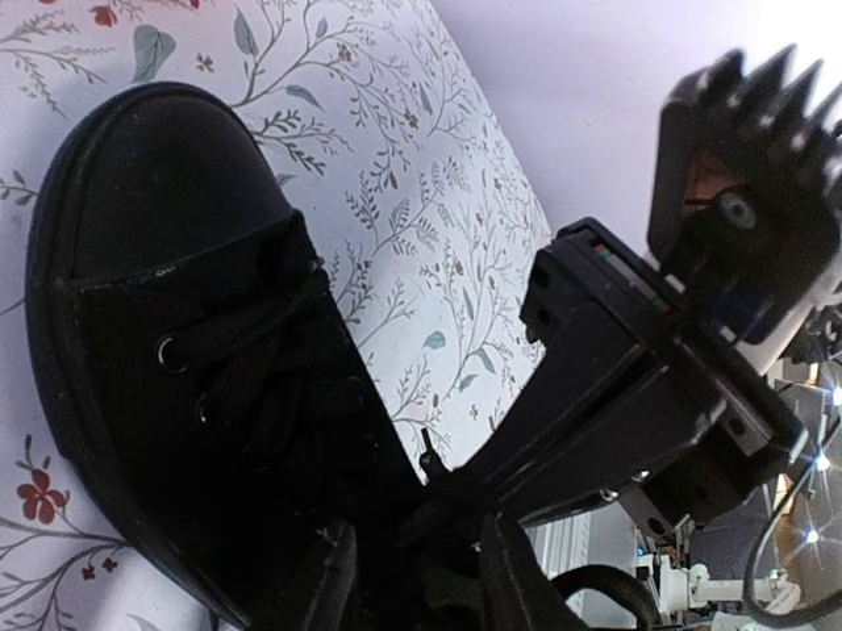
Q: What does the arm have to do, in the gripper's frame, to bring its fingertips to the shoe at column 215, row 410?
A: Left: 45 millimetres, up: 28 millimetres and forward: 9 millimetres.
